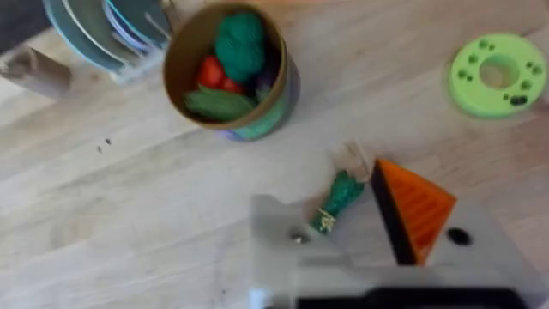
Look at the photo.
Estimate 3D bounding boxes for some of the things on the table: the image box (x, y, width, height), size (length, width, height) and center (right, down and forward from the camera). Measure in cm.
lime green ring: [449, 33, 97, 85], [8.9, 8.7, 2.2], [23.8, -8.3, 34.3] cm
brown round container: [164, 3, 135, 138], [14.2, 13.9, 9.6], [-4.3, -8.9, 38.0] cm

